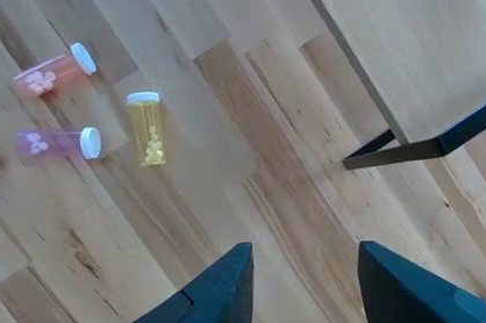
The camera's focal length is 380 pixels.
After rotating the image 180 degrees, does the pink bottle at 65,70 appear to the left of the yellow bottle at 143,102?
no

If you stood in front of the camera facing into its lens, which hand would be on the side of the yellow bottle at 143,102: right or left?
right

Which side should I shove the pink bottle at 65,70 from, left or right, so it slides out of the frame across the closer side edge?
right

